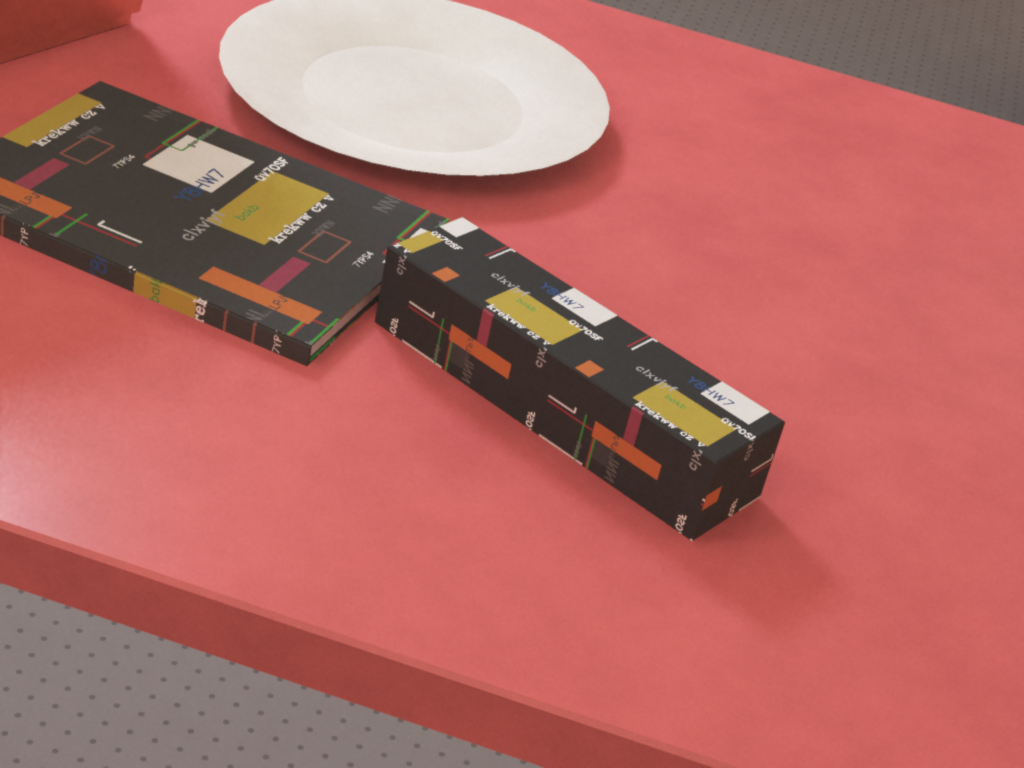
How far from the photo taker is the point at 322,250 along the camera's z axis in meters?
0.832

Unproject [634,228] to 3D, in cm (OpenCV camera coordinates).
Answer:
(6.1, -7.7, 92.3)

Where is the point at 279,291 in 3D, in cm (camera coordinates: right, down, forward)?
(-10.0, -4.0, 79.9)

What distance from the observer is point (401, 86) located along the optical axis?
0.993 meters

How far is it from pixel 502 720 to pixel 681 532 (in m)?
0.122

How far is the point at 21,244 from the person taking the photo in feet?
2.659

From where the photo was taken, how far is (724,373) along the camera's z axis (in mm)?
831

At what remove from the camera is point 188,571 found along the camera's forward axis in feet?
2.169

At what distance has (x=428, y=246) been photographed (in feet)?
2.606

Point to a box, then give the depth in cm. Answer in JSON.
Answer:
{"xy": [579, 376], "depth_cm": 73.8}

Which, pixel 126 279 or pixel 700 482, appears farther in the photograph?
pixel 126 279

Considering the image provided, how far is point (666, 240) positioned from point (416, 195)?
0.125 meters

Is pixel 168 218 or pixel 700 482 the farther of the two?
pixel 168 218

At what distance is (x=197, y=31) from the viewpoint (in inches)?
39.80

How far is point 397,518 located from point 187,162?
25.3 centimetres

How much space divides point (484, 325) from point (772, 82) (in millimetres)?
401

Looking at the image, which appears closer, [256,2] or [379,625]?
[379,625]

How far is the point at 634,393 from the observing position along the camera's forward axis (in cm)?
73.2
